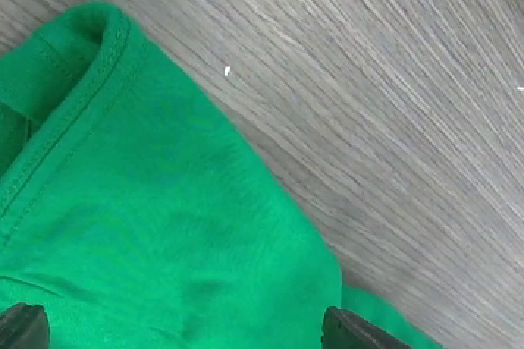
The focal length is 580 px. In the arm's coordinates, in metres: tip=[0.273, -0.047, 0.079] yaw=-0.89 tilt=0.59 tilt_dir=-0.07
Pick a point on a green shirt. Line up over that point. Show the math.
Green shirt: pixel (137, 229)
Going straight down, the gripper lands at: (122, 242)
Gap right in the picture ≈ 0.005 m
Gap up in the picture ≈ 0.004 m
Picture right, in the arm's axes = (cos(yaw), sin(yaw)) = (cos(-0.89), sin(-0.89)) = (0.629, -0.777)
Picture up, in the arm's axes = (-sin(yaw), cos(yaw)) = (0.777, 0.629)
Move = gap right × picture right + gap up × picture up = 0.005 × (0.629, -0.777) + 0.004 × (0.777, 0.629) = (0.006, -0.001) m
Target = tip + move = (0.273, -0.047) + (0.006, -0.001) = (0.279, -0.048) m
Distance to move = √(0.006² + (-0.001)²) = 0.006 m
Lined up already (within 0.02 m)? 0.006 < 0.02, so yes
